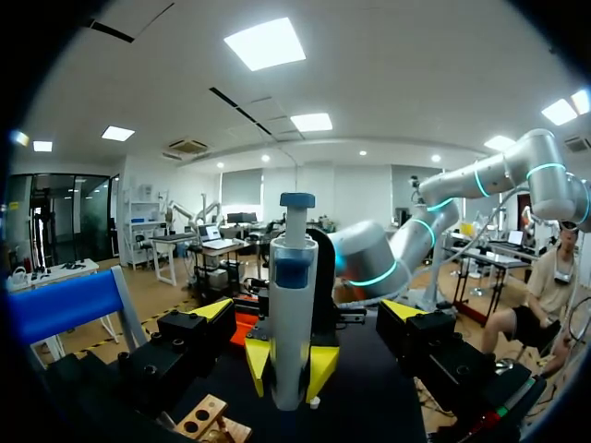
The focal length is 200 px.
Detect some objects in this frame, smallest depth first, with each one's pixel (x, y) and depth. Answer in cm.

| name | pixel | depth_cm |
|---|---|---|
| computer monitor | [207, 233] | 216.3 |
| laptop | [211, 237] | 219.0 |
| white desk | [169, 242] | 245.3 |
| black desk | [174, 238] | 269.4 |
| computer monitor | [251, 217] | 574.3 |
| computer monitor | [232, 218] | 581.3 |

